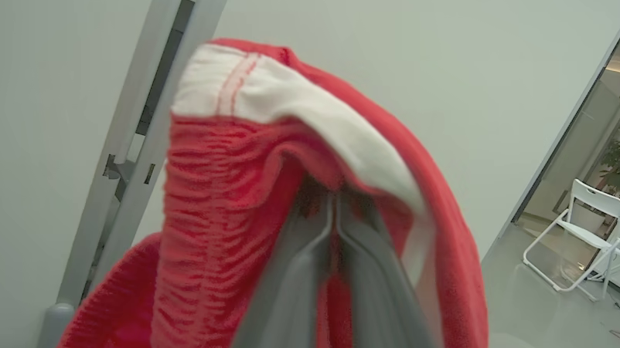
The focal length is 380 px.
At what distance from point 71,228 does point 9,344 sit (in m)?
0.236

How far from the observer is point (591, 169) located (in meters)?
3.615

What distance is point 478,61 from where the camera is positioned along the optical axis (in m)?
0.777

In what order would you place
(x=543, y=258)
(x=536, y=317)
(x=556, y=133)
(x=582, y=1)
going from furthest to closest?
(x=543, y=258)
(x=536, y=317)
(x=556, y=133)
(x=582, y=1)

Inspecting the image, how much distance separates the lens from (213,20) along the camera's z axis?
52.1cm

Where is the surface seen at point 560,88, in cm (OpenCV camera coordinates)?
(65.7, -22.4, 95.5)

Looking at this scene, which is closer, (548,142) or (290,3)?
(290,3)

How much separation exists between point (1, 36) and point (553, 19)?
3.261 feet

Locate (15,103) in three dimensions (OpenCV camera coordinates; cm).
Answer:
(-37.2, -8.9, 47.4)

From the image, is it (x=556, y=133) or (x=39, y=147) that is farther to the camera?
(x=556, y=133)

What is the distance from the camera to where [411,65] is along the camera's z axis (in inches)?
27.75

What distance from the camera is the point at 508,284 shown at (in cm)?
230.1

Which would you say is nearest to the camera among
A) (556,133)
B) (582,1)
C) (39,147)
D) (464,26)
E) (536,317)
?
(39,147)

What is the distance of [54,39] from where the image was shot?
0.458 m

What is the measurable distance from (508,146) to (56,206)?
3.198 feet

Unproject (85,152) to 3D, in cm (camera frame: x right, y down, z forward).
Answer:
(-31.8, -3.1, 54.2)

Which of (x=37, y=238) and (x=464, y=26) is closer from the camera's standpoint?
(x=37, y=238)

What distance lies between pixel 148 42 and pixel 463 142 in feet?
2.283

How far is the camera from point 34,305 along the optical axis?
619mm

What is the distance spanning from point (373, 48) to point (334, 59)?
0.079 metres

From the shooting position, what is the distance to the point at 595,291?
111.39 inches

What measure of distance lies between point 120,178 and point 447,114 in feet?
2.110

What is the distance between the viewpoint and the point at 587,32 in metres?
0.868
